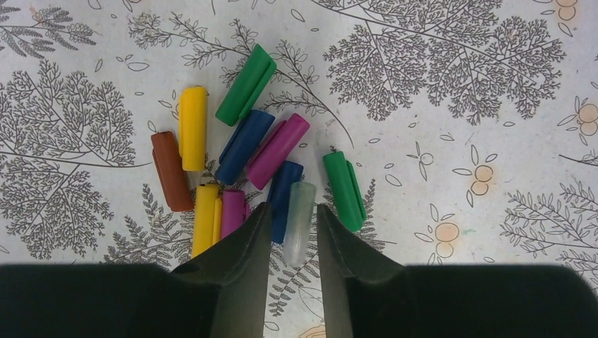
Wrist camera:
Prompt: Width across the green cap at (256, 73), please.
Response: 1.3 cm

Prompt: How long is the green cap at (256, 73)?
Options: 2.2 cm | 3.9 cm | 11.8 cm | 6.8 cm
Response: 3.9 cm

